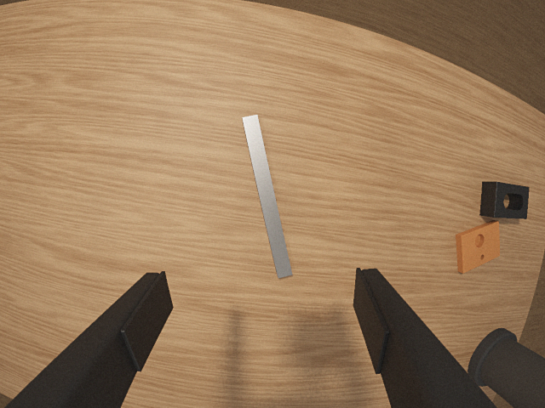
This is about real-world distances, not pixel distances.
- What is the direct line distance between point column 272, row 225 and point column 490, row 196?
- 9.7 in
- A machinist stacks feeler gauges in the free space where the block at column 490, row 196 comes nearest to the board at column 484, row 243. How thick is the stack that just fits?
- 0.2 in
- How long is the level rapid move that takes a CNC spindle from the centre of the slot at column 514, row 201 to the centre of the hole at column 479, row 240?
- 2.5 in
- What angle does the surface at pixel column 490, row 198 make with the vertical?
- 1°
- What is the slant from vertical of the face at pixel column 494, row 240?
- 90°
